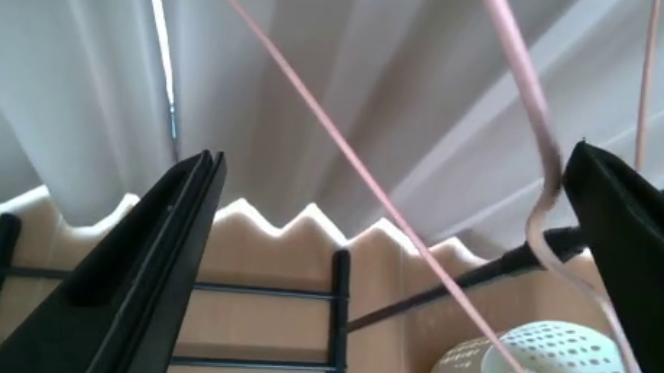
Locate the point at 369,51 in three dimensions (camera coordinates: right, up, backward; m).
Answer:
(0.048, 0.172, -0.600)

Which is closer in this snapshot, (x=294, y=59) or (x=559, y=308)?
(x=294, y=59)

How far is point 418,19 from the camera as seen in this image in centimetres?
55.2

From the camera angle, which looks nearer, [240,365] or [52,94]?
[52,94]

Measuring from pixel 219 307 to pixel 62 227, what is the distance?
39.9 cm

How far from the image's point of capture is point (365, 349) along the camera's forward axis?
3.855ft

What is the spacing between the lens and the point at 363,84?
2.226 ft

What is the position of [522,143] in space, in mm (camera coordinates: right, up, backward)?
(328, 74, -795)

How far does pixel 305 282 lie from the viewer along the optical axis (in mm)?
1205

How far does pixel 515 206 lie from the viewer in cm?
105.6

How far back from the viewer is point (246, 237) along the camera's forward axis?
1216 mm

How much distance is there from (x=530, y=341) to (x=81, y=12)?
1.141 meters

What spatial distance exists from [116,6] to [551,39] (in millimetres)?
478

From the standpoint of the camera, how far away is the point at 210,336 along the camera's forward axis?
1100 millimetres

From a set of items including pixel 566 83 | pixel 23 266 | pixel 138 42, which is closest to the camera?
pixel 138 42

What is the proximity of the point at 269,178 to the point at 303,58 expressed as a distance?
42.4 cm

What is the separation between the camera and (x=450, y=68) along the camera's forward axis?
1.985 feet

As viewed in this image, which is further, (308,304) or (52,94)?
(308,304)

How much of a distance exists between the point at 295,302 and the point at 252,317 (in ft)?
0.359

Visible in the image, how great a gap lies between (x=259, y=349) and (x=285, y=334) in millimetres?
68

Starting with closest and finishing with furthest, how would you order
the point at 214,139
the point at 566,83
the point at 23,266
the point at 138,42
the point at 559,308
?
the point at 138,42 → the point at 566,83 → the point at 214,139 → the point at 23,266 → the point at 559,308

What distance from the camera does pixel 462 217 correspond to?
1041 mm

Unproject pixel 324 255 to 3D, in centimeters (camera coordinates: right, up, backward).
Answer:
(-1.7, -17.9, -124.7)
